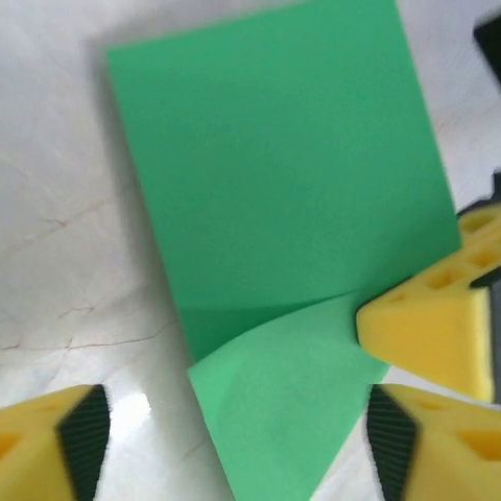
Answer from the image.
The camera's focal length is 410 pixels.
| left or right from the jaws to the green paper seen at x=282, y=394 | right |
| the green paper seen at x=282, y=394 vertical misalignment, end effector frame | down by 0.031 m |
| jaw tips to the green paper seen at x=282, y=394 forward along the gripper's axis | 0.035 m |
